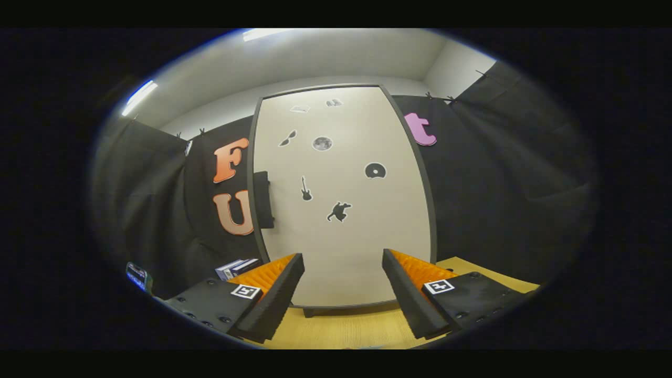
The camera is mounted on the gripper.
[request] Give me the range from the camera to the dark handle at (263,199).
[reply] 35.7 centimetres
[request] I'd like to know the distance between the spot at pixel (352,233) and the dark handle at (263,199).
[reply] 21.2 centimetres
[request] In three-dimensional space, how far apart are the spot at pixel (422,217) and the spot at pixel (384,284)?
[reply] 20.4 centimetres
